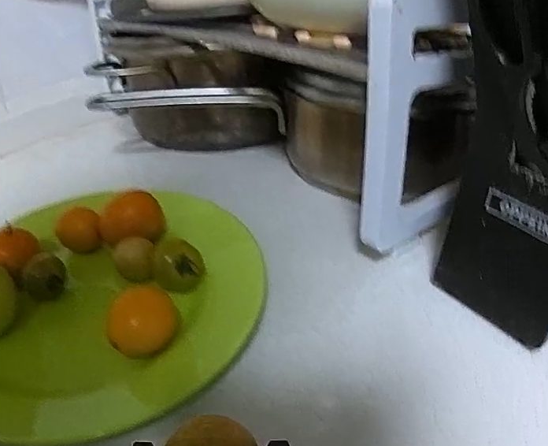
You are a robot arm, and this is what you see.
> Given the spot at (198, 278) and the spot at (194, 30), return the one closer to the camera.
The spot at (198, 278).
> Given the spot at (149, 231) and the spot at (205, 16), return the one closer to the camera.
The spot at (149, 231).
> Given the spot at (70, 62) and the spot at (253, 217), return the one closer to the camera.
The spot at (253, 217).
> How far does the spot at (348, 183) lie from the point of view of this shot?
367 millimeters.
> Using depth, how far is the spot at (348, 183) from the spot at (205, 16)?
177 millimeters.
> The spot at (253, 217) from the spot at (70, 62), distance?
334 millimeters.
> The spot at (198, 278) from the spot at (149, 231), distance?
51 millimeters.
